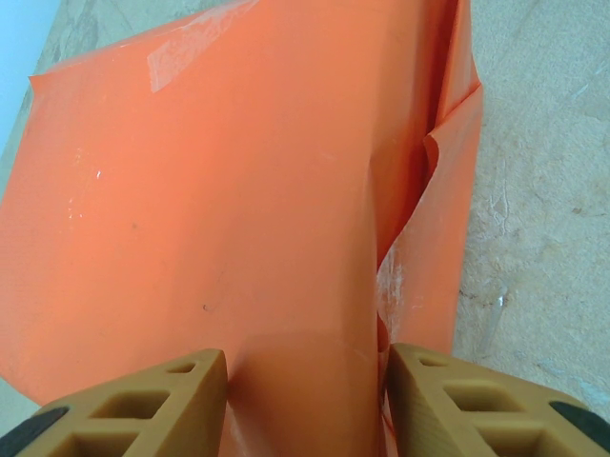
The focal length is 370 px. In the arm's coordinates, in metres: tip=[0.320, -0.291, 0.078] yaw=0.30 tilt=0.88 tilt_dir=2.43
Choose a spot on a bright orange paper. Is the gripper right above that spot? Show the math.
Bright orange paper: at (223, 170)
Where the gripper would land: (304, 361)
Gap right in the image: about -0.017 m
Gap up in the image: about 0.050 m
Image right, in the arm's axes = (cos(yaw), sin(yaw)) = (cos(0.30), sin(0.30)) = (0.955, 0.296)
Image up, in the arm's axes = (-sin(yaw), cos(yaw)) = (-0.296, 0.955)
Move = gap right * image right + gap up * image up = -0.017 * (0.955, 0.296) + 0.050 * (-0.296, 0.955) = (-0.031, 0.043) m
Target = tip + move = (0.320, -0.291) + (-0.031, 0.043) = (0.289, -0.248) m
Length of the move = sqrt((-0.031)^2 + 0.043^2) = 0.053 m
Lined up (within 0.02 m)? 0.053 >= 0.02, so no
